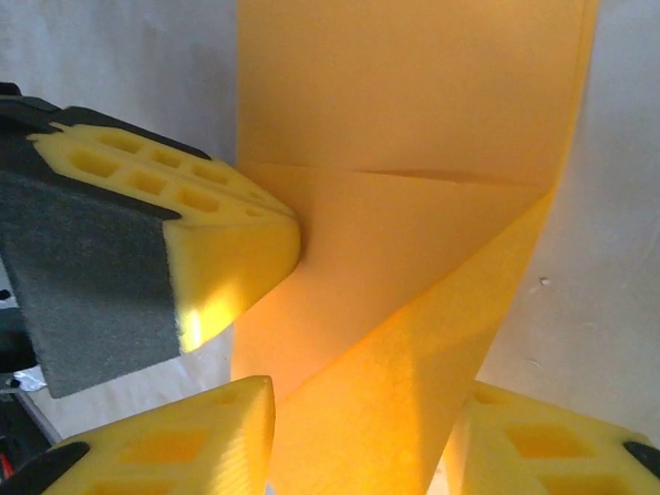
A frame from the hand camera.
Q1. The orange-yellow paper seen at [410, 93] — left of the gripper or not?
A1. No

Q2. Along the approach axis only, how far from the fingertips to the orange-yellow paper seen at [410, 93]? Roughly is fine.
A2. 4 cm

